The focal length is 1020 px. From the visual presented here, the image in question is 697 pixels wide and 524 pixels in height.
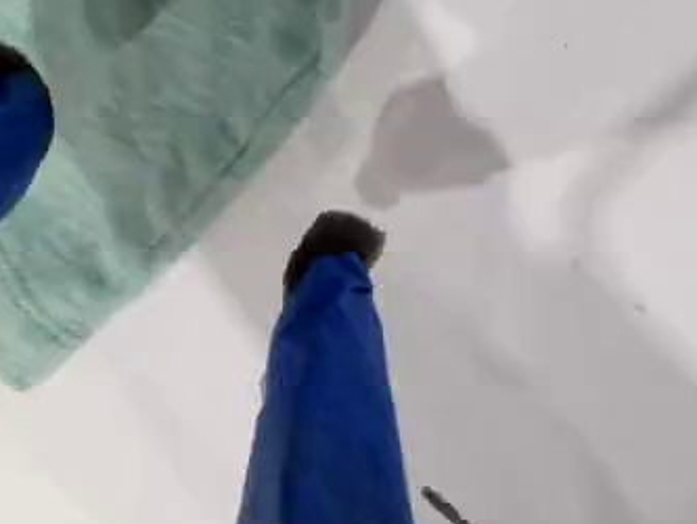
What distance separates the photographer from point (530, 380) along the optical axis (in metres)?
0.156

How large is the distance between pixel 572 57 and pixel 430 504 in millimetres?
85

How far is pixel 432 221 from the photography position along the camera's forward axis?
0.147 m

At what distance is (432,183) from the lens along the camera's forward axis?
0.144m

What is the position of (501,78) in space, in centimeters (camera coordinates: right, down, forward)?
(1.9, -2.3, 13.3)

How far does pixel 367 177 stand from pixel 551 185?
2.6cm

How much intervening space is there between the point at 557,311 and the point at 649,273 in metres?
0.014

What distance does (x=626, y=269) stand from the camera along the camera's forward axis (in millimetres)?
141

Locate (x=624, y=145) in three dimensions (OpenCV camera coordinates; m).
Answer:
(0.035, -0.014, 0.132)

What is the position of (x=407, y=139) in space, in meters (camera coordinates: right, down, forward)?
(0.008, -0.017, 0.142)

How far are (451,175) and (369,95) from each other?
0.016 meters

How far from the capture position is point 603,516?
167 millimetres

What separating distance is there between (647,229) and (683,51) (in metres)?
0.024

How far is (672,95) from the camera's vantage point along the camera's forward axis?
0.127m

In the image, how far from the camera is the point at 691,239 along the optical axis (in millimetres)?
136

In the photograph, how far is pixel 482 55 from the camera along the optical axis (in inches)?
5.20

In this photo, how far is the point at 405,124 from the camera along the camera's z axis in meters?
0.141

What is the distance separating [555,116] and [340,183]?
3.3 centimetres
